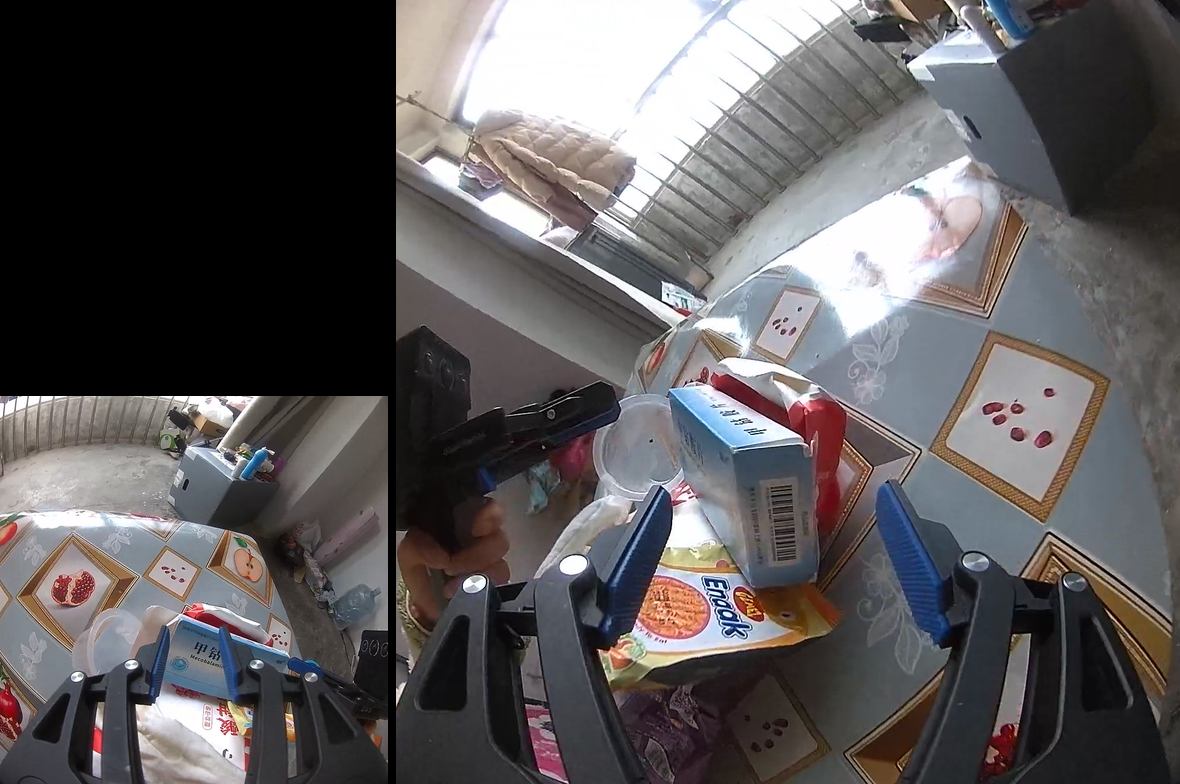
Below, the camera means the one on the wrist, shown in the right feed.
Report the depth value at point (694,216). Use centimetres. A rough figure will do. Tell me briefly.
The camera sees point (694,216) at a depth of 223 centimetres.
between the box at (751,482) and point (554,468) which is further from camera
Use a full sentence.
Looking at the box at (751,482) and point (554,468), the one further back is point (554,468).
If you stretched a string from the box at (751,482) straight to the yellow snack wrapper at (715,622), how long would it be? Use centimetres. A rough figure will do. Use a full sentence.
Going straight from the box at (751,482) to the yellow snack wrapper at (715,622) covers 6 centimetres.
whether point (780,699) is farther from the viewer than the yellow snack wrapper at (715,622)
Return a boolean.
True
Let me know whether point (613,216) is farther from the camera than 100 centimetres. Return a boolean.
True
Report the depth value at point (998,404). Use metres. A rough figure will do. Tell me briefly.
The range from the camera to point (998,404) is 0.15 metres.
